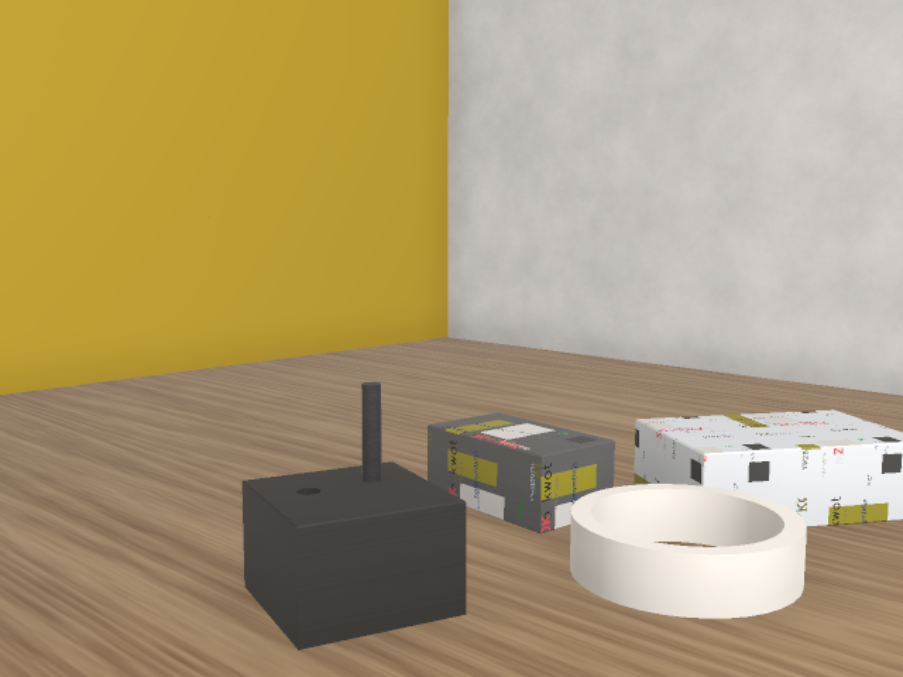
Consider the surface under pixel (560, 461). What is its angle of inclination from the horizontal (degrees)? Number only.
90
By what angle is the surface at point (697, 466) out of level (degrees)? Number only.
90
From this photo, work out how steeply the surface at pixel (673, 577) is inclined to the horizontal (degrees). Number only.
90
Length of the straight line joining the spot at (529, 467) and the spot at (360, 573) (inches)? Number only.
5.2
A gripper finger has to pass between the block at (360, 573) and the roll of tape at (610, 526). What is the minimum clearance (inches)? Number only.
2.1
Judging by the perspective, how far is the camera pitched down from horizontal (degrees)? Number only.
7
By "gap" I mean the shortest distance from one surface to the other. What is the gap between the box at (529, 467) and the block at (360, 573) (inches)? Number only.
2.8
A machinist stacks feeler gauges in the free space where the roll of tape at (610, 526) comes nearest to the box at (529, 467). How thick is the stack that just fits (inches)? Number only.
1.0
